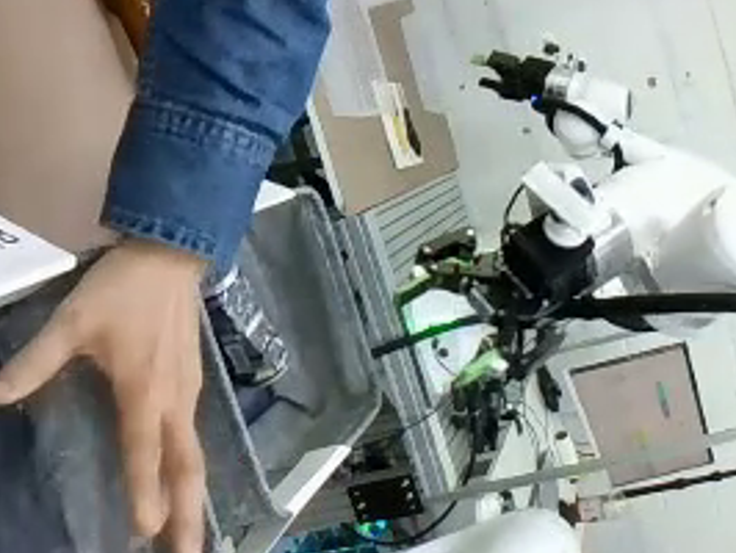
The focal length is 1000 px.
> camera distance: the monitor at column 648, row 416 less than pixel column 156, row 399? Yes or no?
No
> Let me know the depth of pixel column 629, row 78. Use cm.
330.5 centimetres
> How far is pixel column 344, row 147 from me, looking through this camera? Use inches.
77.3 inches
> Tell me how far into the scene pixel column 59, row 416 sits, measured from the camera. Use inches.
24.6 inches
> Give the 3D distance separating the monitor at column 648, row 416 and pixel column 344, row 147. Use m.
1.351 metres
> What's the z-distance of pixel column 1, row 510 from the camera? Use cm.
57.2 centimetres
